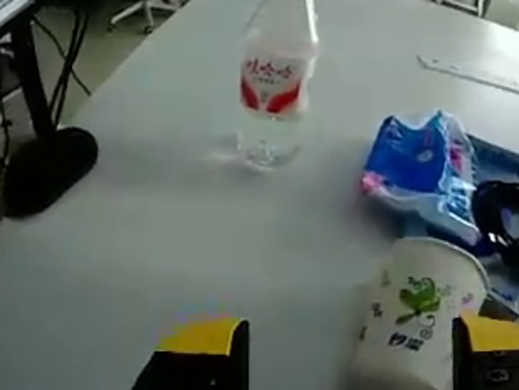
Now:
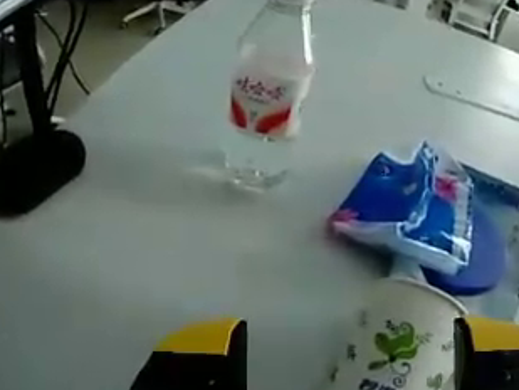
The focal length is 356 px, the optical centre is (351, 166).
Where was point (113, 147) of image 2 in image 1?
[123, 139]
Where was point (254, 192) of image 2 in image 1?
[267, 171]
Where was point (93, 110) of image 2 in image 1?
[99, 106]
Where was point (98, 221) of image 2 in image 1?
[116, 211]
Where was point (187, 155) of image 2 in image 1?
[197, 141]
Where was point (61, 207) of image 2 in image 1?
[77, 202]
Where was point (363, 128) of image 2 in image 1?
[367, 103]
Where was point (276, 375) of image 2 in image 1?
[305, 343]
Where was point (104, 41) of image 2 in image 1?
[97, 43]
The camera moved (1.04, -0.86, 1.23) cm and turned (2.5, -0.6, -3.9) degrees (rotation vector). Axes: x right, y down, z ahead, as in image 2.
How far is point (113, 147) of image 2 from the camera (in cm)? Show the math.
Match in image 1: (123, 139)
Lens distortion: too large to triangulate
Depth by eye ≈ 27.0 cm
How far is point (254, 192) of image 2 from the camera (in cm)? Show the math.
Match in image 1: (267, 171)
Lens distortion: small
Corrected for the turn = (267, 171) rotated by (-2.5, 0.6, 3.9) degrees = (270, 181)
Parallax in x = 270 − 254 = 16 px
Pixels from centre = 270 − 351 = -81 px
Depth = (focal length × move right − pixels from centre × move ahead) ÷ parallax = (356 × 1.04 − (-81) × 1.23) ÷ 16 = (370.24 − (-99.63)) ÷ 16 = 469.87 ÷ 16 = 29.4 cm
